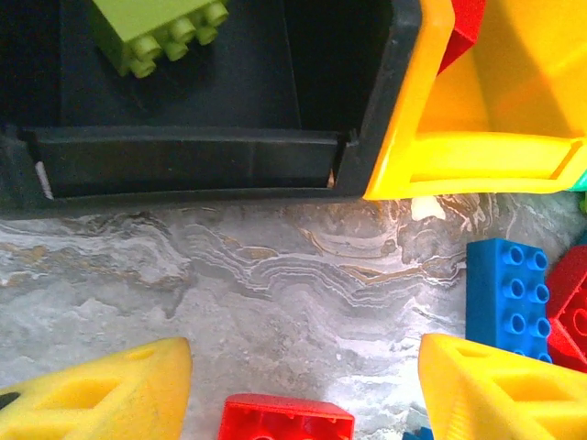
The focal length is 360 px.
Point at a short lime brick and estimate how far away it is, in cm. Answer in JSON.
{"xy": [133, 31], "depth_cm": 12.1}
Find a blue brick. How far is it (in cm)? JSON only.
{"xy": [508, 295], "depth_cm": 16.5}
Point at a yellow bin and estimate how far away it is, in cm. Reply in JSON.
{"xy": [508, 144], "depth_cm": 15.3}
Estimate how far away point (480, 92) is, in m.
0.215
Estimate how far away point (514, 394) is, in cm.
7.0
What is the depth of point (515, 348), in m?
0.162
